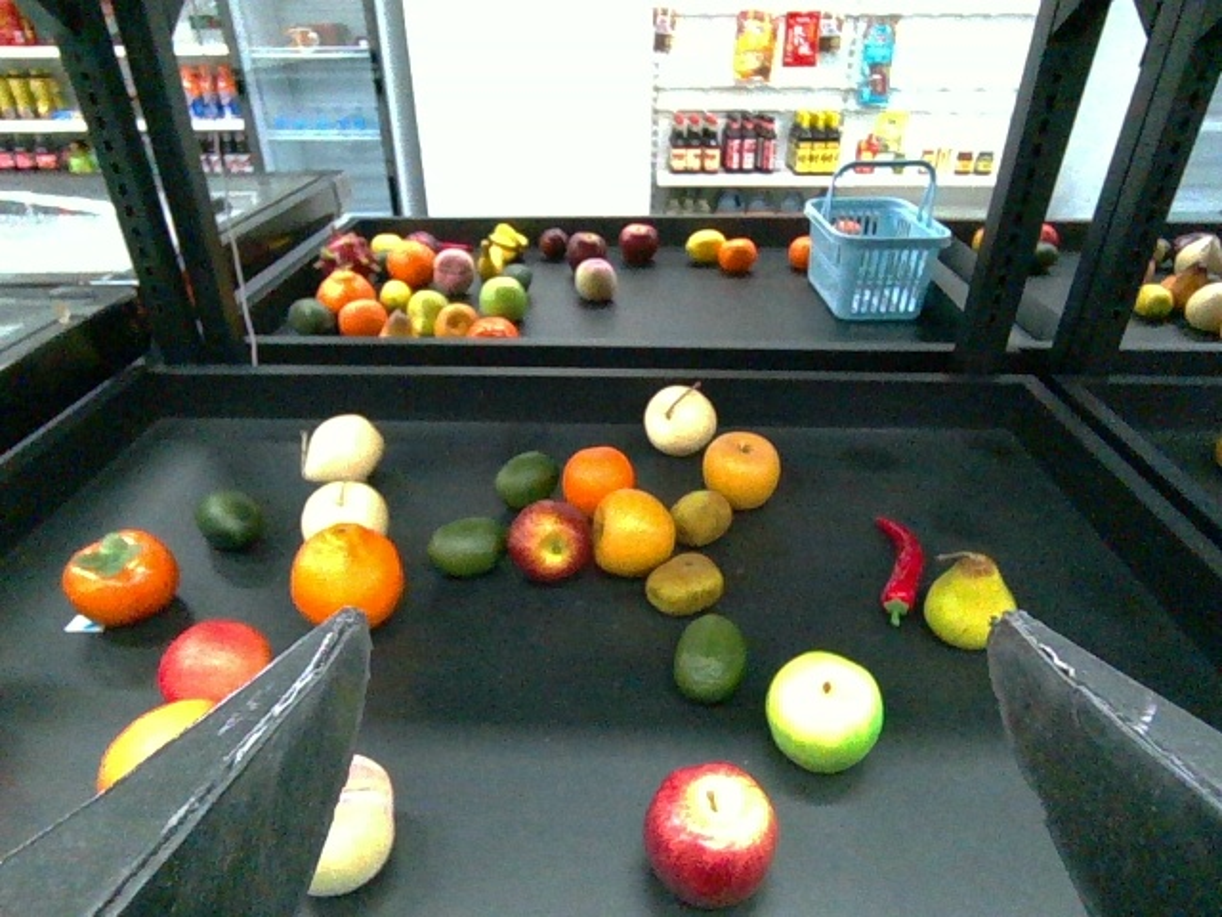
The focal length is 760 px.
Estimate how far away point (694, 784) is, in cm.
47.1
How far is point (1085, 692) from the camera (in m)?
0.081
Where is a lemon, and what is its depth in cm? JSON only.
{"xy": [144, 734], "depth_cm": 48.4}
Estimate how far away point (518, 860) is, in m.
0.500
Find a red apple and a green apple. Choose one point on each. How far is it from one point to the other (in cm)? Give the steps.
Red apple: at (711, 833), depth ≈ 44.6 cm
Green apple: at (825, 709), depth ≈ 53.2 cm
Offset in the image plane ≈ 10.2 cm
Depth offset = 53.2 − 44.6 = 8.6 cm
Distance = √(offset in the image plane² + depth offset²) = √(10.2² + 8.6²) = 13.3 cm
